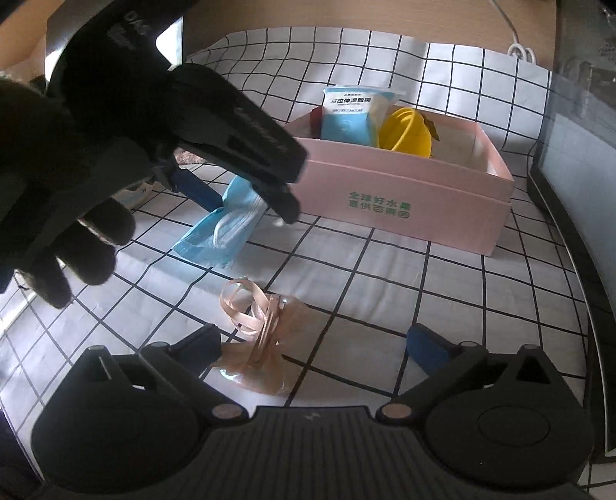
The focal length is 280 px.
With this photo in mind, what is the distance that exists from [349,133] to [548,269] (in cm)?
23.7

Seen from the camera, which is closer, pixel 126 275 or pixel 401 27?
pixel 126 275

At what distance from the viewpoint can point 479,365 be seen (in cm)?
7.0

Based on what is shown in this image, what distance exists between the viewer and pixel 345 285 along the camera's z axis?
19.3cm

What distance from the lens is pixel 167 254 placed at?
22.0 centimetres

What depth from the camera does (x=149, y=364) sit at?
6.9cm

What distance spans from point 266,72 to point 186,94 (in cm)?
38.3

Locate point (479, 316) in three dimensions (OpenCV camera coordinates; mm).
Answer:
(111, 39, 168)

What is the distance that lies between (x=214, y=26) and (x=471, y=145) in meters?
0.520

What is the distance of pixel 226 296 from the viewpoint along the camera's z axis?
7.26 inches

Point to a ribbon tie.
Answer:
[262, 346]

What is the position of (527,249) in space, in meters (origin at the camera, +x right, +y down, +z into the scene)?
(0.200, -0.008, 0.218)

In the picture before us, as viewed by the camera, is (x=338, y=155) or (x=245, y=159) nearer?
(x=245, y=159)

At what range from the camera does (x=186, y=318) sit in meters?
0.172

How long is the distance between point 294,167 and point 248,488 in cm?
11.7

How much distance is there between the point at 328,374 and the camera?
145 mm

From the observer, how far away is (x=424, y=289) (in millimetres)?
189
